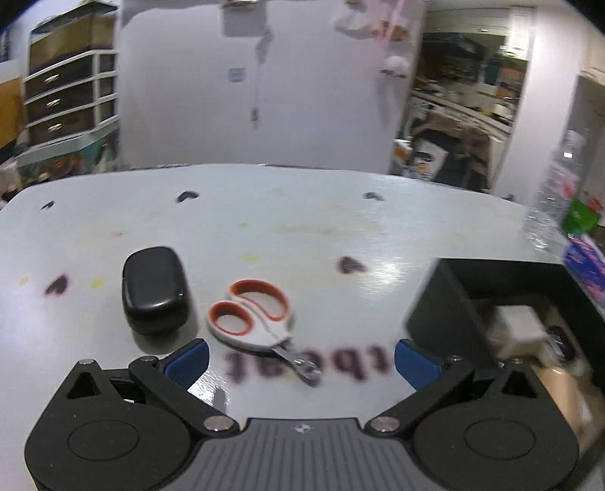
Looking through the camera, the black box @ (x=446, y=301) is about 0.161 m away.
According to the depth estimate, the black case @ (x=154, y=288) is 0.173 m from the camera.
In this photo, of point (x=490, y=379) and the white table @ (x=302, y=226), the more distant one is the white table @ (x=302, y=226).
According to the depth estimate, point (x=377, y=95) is 0.904 m from the camera.
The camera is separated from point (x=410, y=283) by 0.257 m.
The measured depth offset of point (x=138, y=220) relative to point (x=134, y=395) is 0.203 m.
